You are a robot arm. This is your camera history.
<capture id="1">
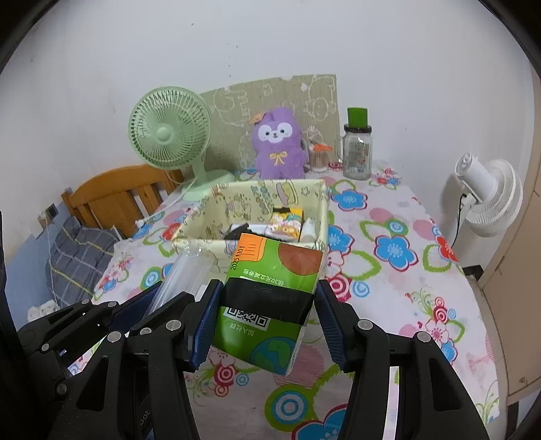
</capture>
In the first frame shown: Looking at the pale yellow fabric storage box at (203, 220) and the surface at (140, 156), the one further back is the surface at (140, 156).
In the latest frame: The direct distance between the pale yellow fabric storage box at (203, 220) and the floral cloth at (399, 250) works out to 325 mm.
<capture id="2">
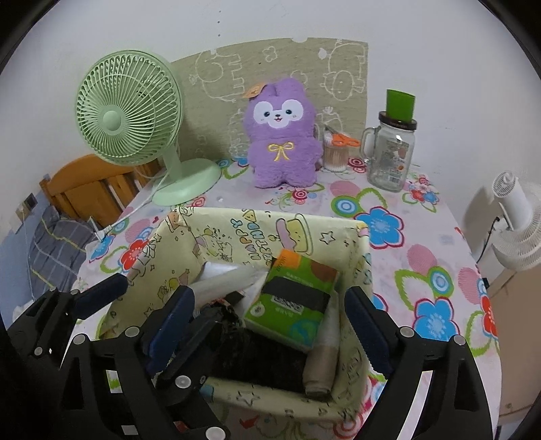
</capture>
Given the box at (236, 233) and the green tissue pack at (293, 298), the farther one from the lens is the box.
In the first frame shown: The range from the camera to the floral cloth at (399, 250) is 297 mm.
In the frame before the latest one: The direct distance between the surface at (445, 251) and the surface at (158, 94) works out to 658 mm.
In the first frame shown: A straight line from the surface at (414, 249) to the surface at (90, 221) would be 1448 mm long.
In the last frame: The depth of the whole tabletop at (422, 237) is 260 mm.
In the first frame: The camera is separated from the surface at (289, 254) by 115 mm.
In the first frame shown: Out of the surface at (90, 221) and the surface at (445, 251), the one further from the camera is the surface at (90, 221).
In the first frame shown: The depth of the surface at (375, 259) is 294 mm.
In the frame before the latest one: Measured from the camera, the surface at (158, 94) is 339 mm away.
